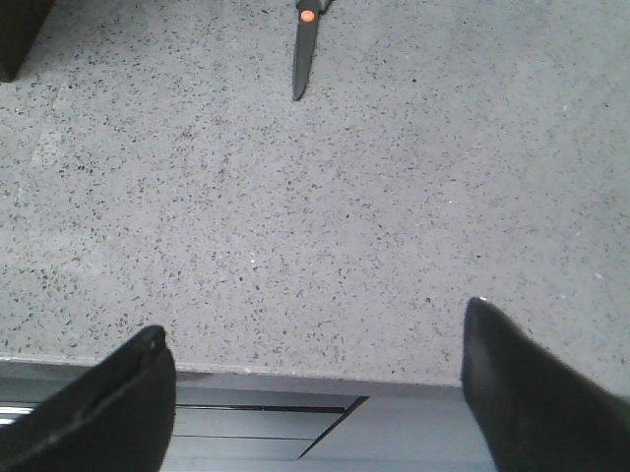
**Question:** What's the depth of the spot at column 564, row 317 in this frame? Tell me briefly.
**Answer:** Maybe 27.7 cm.

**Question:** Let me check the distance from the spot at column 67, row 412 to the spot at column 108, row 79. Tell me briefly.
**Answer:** ~28.9 cm

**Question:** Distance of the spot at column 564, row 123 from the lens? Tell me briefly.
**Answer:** Depth: 35.6 cm.

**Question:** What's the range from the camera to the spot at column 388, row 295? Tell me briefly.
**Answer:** Depth: 26.9 cm.

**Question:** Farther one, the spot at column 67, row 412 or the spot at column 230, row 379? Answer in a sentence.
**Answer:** It's the spot at column 230, row 379.

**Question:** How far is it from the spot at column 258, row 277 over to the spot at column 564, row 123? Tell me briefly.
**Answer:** Roughly 25.4 cm in a straight line.

